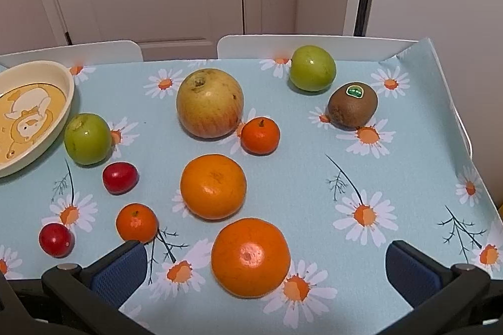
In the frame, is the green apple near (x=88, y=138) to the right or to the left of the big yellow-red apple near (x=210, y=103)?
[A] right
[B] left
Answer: B
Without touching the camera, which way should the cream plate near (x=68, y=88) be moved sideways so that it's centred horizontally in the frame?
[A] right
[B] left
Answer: A
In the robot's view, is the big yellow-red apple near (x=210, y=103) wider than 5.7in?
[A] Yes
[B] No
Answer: B
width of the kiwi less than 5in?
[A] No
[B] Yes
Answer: B
